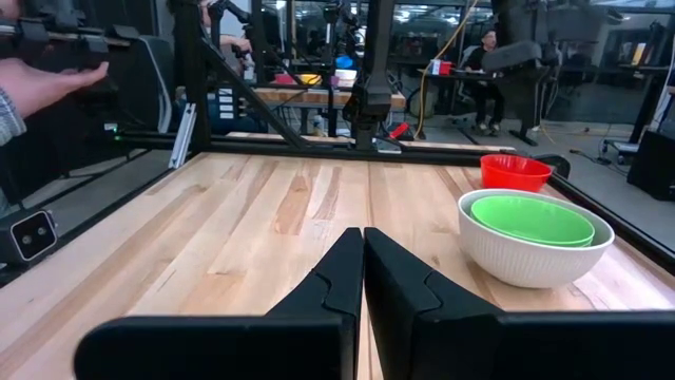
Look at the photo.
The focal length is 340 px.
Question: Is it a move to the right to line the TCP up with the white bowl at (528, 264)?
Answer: yes

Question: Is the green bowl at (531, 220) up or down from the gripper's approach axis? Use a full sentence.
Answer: In the tool frame, pointing straight at the green bowl at (531, 220) requires the gripper to move down.

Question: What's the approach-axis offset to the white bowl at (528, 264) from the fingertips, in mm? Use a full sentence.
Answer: In the gripper's forward direction, the gap from the tips to the white bowl at (528, 264) measures 178 mm.

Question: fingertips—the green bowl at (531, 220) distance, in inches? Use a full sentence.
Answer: The green bowl at (531, 220) lies roughly 14.8 in from the fingertips.

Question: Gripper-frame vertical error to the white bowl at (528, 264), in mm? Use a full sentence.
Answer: In the tool frame, the vertical correction needed to align with the white bowl at (528, 264) is 120 mm down.

